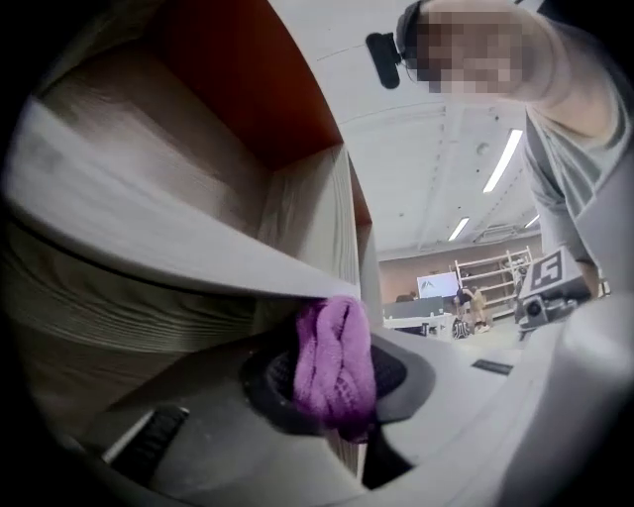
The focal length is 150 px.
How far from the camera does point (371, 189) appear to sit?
2443mm

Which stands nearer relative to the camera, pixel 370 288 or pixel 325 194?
pixel 325 194

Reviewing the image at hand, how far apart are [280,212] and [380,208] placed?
316.4 cm

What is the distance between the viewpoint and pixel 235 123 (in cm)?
15.1

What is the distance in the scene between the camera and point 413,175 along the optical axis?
2.015 metres

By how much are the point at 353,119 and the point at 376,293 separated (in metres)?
1.899

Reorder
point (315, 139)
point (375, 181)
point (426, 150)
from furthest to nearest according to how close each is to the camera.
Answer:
point (375, 181), point (426, 150), point (315, 139)

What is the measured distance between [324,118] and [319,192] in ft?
0.335

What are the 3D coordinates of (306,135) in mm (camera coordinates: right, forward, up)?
(-21, 177, 164)

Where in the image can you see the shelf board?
[150,234]

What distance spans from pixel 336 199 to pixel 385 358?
5.74 inches

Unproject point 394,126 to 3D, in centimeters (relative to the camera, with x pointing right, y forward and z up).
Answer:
(85.6, 133.8, 147.8)

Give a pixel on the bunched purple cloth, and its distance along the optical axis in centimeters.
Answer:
(335,356), 7.2 centimeters

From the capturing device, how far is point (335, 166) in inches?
6.82

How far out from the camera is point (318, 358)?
2.85 inches

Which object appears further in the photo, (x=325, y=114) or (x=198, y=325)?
(x=325, y=114)

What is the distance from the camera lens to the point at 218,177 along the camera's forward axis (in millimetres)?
150

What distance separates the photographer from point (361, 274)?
37.3 centimetres

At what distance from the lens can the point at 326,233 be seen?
0.148 m
